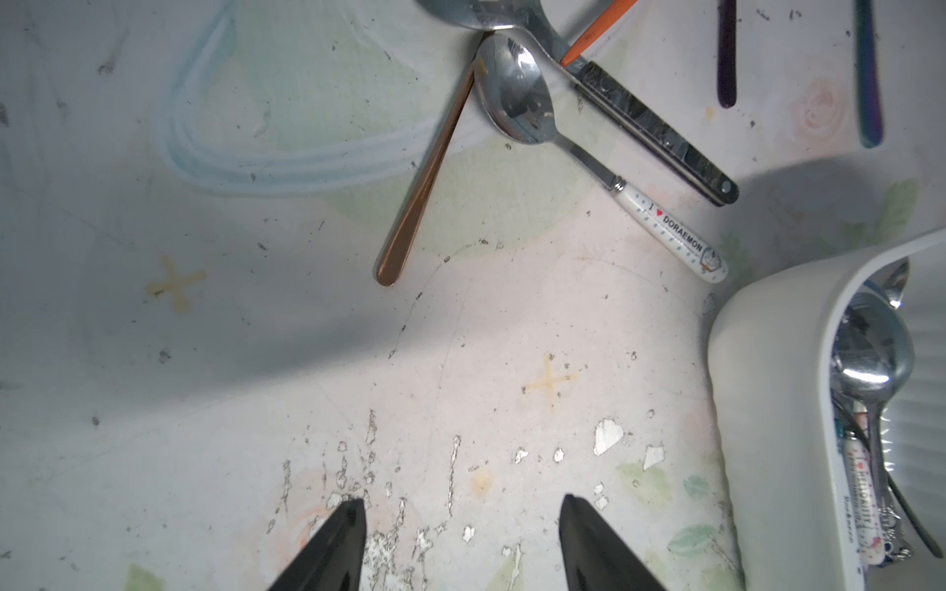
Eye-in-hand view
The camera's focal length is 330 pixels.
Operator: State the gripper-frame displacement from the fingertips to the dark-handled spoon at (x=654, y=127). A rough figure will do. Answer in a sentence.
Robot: The dark-handled spoon at (x=654, y=127) is 10 cm right, 9 cm up and 14 cm forward.
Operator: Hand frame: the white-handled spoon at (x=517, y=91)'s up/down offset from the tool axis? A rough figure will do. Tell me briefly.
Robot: Just 10 cm up.
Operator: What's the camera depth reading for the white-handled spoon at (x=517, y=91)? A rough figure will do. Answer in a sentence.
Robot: The white-handled spoon at (x=517, y=91) sits about 16 cm away.
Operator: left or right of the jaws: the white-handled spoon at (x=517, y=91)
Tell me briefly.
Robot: Right, that's it.
